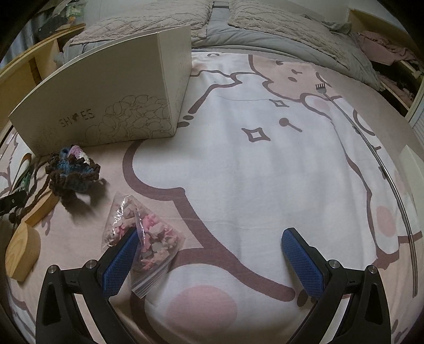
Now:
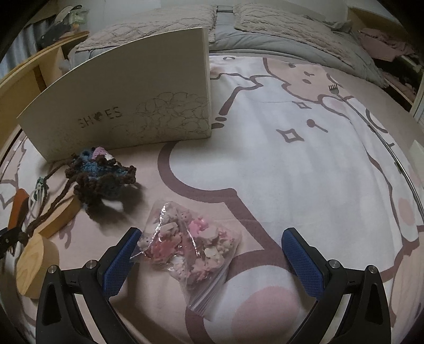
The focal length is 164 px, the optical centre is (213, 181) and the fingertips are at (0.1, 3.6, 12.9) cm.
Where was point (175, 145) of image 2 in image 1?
[141, 143]
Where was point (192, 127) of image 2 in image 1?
[155, 127]
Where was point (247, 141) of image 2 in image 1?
[206, 141]
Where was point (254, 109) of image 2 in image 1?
[223, 108]
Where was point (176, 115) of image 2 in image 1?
[140, 116]
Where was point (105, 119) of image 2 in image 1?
[81, 119]
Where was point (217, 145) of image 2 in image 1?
[177, 144]
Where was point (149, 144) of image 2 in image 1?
[119, 142]
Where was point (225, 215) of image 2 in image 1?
[172, 213]
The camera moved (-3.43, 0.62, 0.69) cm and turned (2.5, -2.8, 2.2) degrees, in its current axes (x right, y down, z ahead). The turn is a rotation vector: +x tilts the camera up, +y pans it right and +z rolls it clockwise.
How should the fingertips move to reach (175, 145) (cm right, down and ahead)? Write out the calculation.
Match in image 1: (141, 143)
Lens distortion: too large to triangulate
Depth by eye ≈ 16.5 cm
Right of the camera ≈ -4.0 cm
Down from the camera ≈ -3.8 cm
Offset = (right, down, depth) - fingertips = (-4.0, -3.8, 16.5) - (0.1, 3.6, 12.9) = (-4.1, -7.4, 3.6) cm
If I closed now, would that point be between the fingertips? no
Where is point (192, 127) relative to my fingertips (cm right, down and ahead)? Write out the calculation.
Match in image 1: (155, 127)
Lens distortion: too large to triangulate
Depth by eye ≈ 15.8 cm
Right of the camera ≈ -2.1 cm
Down from the camera ≈ -5.5 cm
Offset = (right, down, depth) - fingertips = (-2.1, -5.5, 15.8) - (0.1, 3.6, 12.9) = (-2.2, -9.1, 2.9) cm
If I closed now, would that point be between the fingertips? no
